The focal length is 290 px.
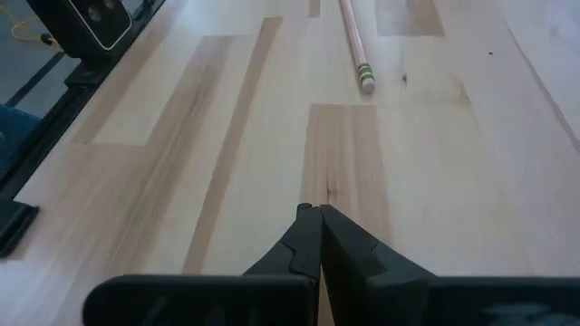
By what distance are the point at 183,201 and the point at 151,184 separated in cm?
2.1

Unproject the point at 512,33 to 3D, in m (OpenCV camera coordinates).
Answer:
(0.153, -0.090, 0.201)

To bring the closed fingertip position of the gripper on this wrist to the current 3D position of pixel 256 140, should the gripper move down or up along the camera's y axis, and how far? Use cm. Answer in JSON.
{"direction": "up", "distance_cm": 3.1}

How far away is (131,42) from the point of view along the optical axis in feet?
0.729

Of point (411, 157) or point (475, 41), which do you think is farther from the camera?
point (475, 41)

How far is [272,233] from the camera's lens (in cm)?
12.4

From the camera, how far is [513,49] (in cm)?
19.0

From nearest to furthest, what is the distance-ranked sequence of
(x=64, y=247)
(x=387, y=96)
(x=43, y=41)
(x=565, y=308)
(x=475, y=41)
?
(x=565, y=308), (x=64, y=247), (x=387, y=96), (x=475, y=41), (x=43, y=41)

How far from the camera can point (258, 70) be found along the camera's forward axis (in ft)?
0.636

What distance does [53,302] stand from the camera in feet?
0.367

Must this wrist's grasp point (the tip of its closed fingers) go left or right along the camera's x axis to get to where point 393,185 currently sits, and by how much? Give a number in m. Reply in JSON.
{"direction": "right", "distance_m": 0.037}

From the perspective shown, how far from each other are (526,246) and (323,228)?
8.8cm

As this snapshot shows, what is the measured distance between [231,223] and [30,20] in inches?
109.23

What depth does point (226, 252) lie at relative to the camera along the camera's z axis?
0.120 metres

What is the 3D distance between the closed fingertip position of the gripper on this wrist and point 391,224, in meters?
0.035

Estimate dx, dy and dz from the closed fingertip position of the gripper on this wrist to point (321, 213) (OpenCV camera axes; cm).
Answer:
(0.0, -0.3, -1.3)

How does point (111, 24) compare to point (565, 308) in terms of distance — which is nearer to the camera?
point (565, 308)

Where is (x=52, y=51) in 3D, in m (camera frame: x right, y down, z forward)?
(-1.435, -0.684, 1.754)

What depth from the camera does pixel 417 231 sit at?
0.394 ft

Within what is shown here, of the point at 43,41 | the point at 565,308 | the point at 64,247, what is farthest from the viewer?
the point at 43,41

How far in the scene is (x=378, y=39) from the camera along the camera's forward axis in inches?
8.14

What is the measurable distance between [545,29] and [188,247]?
0.870 ft

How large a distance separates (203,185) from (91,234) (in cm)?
5.2

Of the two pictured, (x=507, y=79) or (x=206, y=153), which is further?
(x=507, y=79)

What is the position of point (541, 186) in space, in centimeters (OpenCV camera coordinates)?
(11.1, 1.0, 12.9)

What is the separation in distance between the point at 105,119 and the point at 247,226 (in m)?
0.116

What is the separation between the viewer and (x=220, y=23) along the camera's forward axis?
0.234m
